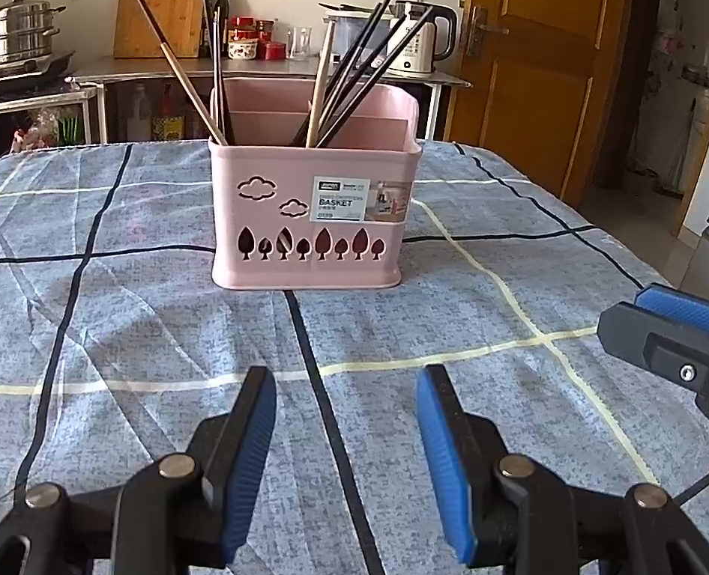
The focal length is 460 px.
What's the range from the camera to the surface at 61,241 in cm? 34.9
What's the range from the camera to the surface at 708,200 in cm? 220.4
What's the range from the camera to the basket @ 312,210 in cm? 31.5
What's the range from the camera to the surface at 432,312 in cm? 33.5
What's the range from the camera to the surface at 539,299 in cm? 35.7
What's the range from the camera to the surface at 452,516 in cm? 7.3
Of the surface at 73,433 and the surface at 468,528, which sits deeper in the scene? surface at 73,433
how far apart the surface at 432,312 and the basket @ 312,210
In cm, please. 11.4
